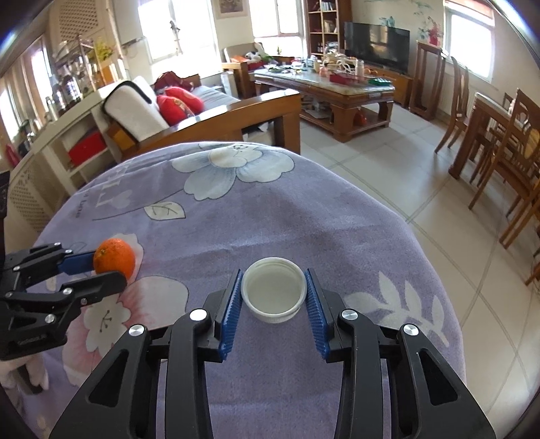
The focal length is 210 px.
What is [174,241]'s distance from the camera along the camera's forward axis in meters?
0.155

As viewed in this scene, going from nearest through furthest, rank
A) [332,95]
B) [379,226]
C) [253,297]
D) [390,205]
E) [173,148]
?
[253,297]
[379,226]
[173,148]
[390,205]
[332,95]

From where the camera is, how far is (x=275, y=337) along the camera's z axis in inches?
4.11

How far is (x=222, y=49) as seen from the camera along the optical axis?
2251 millimetres

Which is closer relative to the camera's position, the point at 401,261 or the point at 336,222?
the point at 401,261

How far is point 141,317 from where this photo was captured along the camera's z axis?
117mm

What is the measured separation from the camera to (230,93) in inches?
91.29

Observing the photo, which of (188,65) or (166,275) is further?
(188,65)

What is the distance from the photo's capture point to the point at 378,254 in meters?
0.123

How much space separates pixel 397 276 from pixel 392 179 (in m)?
1.340

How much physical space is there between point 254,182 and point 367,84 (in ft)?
5.923

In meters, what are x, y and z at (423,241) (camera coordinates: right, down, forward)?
(0.806, 0.080, 0.884)

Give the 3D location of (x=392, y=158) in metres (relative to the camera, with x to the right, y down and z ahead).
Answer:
(0.918, -0.513, 1.331)

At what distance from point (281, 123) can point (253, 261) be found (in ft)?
3.019

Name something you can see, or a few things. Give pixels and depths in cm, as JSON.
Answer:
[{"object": "worktop", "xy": [304, 216], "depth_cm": 15.1}]

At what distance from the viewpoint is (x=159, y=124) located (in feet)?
2.254

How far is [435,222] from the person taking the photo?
0.947 metres

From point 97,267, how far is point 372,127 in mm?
1986
